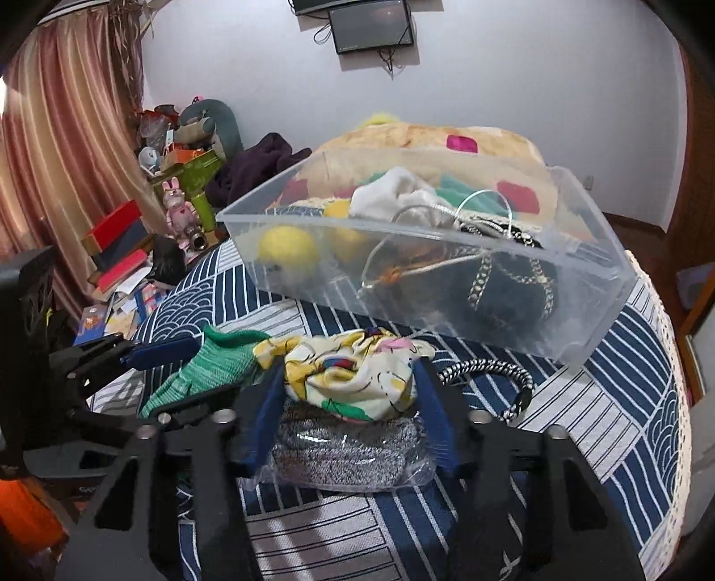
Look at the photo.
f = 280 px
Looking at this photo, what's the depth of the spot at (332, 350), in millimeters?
about 111 millimetres
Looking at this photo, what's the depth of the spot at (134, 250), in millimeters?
about 875 millimetres
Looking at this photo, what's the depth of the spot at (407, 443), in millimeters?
about 103 millimetres
